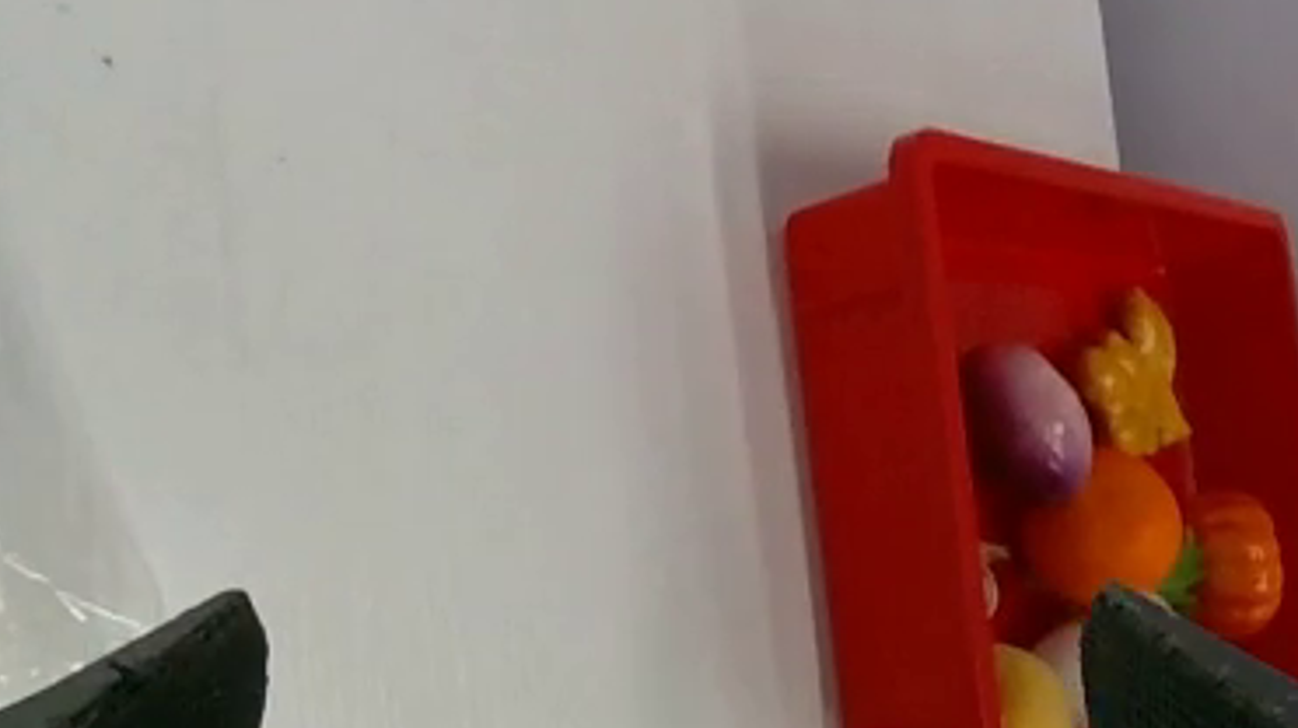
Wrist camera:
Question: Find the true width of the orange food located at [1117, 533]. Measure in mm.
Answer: 73 millimetres.

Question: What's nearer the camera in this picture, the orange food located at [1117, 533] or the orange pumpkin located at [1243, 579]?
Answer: The orange food.

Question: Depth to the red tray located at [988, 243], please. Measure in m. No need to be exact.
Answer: 0.68 metres.

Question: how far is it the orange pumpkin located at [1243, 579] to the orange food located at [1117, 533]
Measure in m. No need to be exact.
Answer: 0.17 metres.

